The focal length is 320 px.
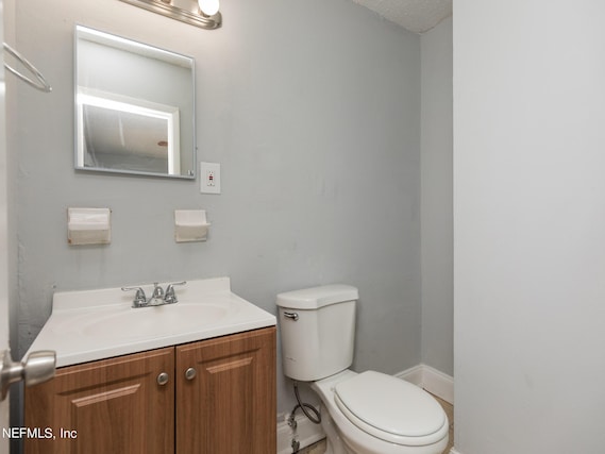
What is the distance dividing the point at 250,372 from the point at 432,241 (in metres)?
1.59

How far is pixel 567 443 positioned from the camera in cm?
112

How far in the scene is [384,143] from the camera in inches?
79.2

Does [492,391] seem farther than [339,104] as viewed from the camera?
No

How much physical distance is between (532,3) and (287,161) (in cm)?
114

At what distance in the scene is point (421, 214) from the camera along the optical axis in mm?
2208

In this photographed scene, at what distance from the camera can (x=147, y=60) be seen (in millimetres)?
1263

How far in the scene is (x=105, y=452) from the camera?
79cm

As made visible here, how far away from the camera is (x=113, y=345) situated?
2.65ft

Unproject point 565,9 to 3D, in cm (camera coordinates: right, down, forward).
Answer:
(91, -75, 111)

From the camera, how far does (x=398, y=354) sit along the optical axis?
6.84 ft

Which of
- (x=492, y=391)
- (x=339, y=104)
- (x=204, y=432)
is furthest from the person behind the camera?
(x=339, y=104)

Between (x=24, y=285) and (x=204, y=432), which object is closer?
(x=204, y=432)

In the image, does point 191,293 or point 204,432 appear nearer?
point 204,432

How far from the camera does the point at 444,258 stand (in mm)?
2059

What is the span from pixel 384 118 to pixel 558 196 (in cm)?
112

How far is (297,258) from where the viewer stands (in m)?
1.64

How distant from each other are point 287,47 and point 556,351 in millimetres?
1741

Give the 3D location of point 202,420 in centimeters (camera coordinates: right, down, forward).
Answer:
(-29, 55, 91)

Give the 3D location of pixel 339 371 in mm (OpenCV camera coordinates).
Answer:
(180, 700, 1538)

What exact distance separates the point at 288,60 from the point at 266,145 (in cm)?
47

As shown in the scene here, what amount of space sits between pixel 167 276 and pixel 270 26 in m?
1.28

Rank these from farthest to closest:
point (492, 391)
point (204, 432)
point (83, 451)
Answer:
point (492, 391) > point (204, 432) > point (83, 451)
